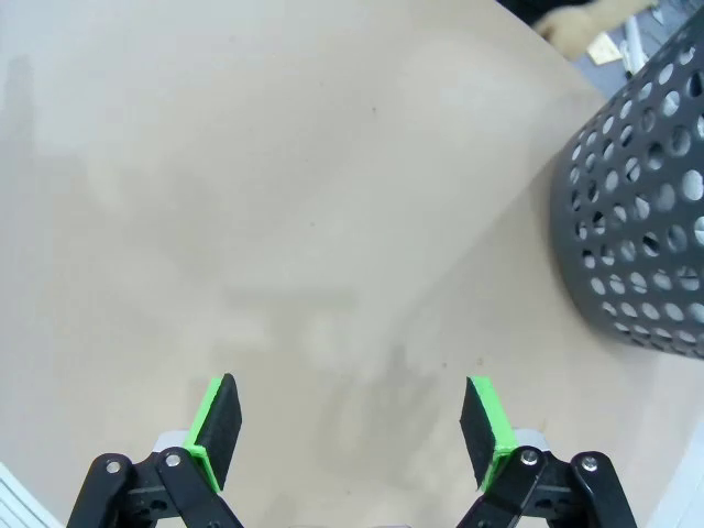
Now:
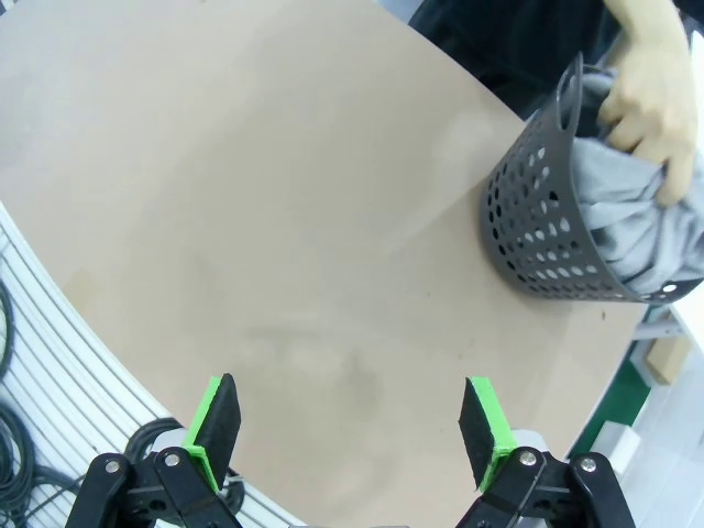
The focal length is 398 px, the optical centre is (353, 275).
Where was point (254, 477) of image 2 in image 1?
out of view
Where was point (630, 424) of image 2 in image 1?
hidden
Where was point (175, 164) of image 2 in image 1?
[53, 175]
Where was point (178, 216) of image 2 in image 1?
[58, 262]
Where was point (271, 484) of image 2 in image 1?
out of view
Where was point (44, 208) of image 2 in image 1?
out of view
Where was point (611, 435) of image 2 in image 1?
hidden
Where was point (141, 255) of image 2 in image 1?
[15, 330]
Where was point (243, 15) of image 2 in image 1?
out of view
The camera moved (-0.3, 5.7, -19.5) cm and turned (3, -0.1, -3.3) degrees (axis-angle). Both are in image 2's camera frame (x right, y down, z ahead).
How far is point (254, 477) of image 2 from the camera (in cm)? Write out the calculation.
Match in image 1: out of view, so can't triangulate
Depth by eye ≈ 38.1 cm
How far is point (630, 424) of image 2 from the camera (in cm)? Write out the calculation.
Match in image 1: hidden, so can't triangulate
Depth by eye ≈ 129.8 cm
